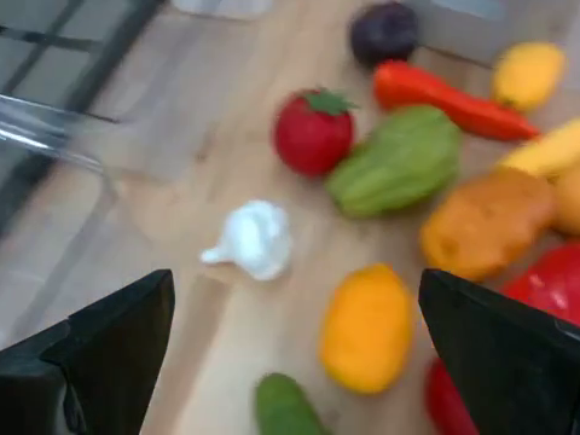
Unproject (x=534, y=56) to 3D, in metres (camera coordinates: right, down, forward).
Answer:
(0.197, -0.130, 0.330)

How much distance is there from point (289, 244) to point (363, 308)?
79mm

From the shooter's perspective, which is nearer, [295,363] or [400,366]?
[400,366]

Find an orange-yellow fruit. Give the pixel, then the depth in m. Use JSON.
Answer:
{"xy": [366, 329], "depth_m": 0.233}

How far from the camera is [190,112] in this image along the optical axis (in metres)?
0.387

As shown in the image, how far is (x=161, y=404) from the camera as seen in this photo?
0.882 feet

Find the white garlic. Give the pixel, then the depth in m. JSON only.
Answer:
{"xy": [255, 237], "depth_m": 0.267}

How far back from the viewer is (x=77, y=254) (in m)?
0.325

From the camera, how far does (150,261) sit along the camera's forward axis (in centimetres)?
31.8

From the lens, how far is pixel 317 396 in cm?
26.5

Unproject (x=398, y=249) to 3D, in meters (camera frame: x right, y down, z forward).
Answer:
(0.083, 0.025, 0.308)

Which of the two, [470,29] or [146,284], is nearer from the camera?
[146,284]

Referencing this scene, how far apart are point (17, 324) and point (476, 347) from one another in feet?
1.129

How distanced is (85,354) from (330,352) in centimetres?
19.3

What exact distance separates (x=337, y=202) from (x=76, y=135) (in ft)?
0.638

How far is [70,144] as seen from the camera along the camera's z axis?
25.5cm

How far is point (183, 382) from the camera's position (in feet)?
0.901

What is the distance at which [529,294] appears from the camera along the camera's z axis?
0.783 ft

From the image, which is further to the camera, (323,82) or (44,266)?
(323,82)
